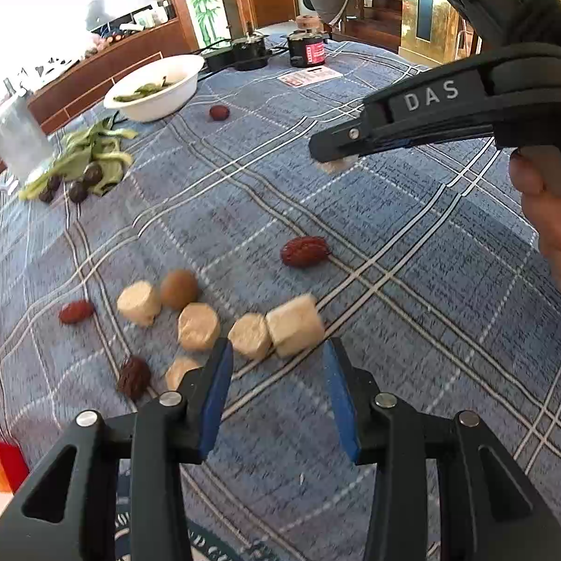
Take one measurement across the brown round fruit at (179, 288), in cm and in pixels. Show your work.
Physical span: about 2.6 cm
Endpoints: (160, 298), (198, 280)
Span in pixels = sqrt((198 - 160)^2 + (298 - 280)^2) = 42 px
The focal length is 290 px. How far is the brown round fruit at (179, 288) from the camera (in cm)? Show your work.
Depth = focal length * physical span / span in pixels = 290 * 2.6 / 42 = 18.0 cm
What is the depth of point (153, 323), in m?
0.17
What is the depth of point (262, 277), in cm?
17.8
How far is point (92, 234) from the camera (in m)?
0.22
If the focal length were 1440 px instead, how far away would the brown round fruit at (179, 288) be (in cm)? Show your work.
Depth = focal length * physical span / span in pixels = 1440 * 2.6 / 42 = 89.1 cm
